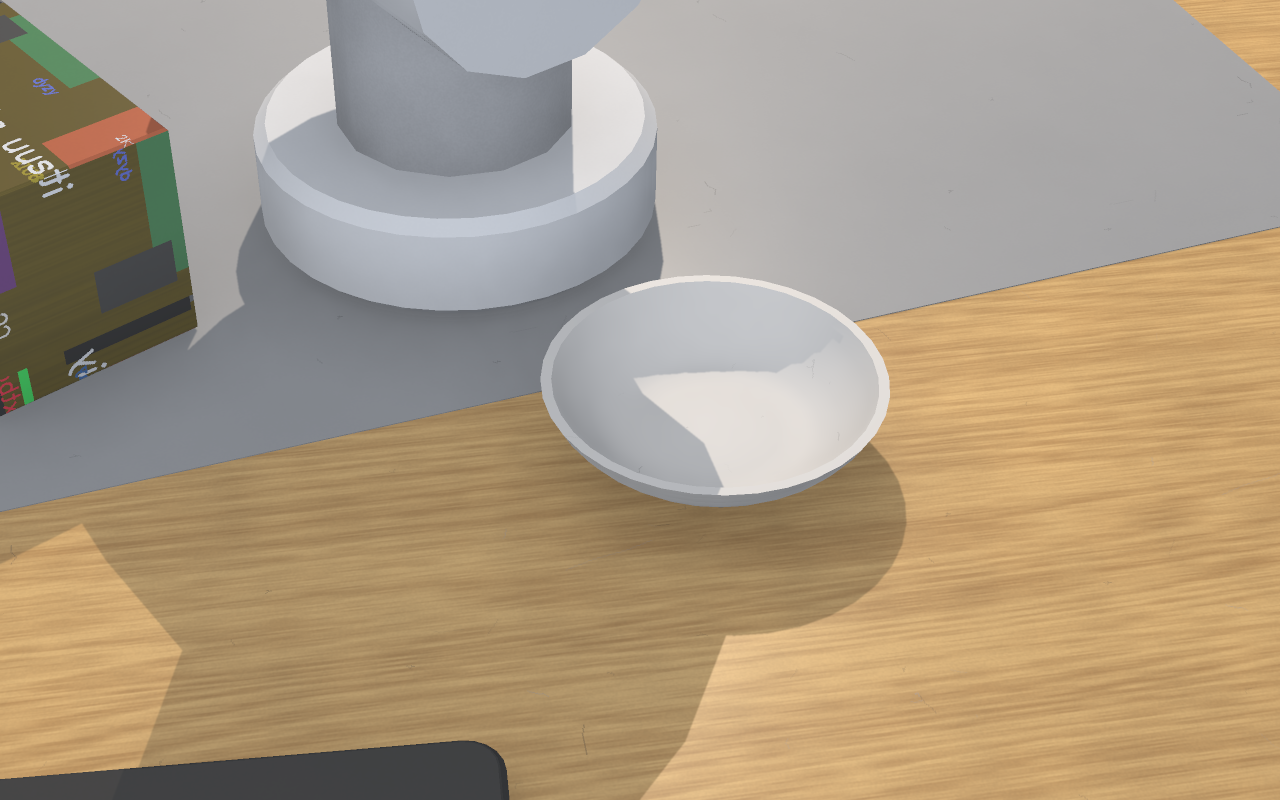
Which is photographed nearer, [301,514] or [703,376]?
[301,514]

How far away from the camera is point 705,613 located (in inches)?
21.20

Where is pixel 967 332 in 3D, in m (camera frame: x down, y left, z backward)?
(-0.021, -0.100, -0.633)

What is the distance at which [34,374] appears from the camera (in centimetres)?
59.4

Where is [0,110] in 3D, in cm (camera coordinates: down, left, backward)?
(-8.2, 18.1, -58.8)

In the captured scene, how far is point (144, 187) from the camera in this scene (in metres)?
0.59

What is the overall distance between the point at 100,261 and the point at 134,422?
0.05 metres

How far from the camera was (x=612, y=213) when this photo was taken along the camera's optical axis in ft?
2.09

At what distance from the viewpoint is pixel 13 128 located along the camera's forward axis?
581 millimetres

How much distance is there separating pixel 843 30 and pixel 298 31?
0.20 meters

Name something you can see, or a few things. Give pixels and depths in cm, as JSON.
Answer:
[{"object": "bowl", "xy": [715, 389], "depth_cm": 60.3}]

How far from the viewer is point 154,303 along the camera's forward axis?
0.61 metres

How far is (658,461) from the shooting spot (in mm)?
578

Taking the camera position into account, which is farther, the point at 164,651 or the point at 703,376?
the point at 703,376

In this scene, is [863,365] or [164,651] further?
[863,365]

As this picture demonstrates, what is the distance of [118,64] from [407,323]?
0.19 metres

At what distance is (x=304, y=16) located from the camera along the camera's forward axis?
775 mm

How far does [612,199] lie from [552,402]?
0.301 feet
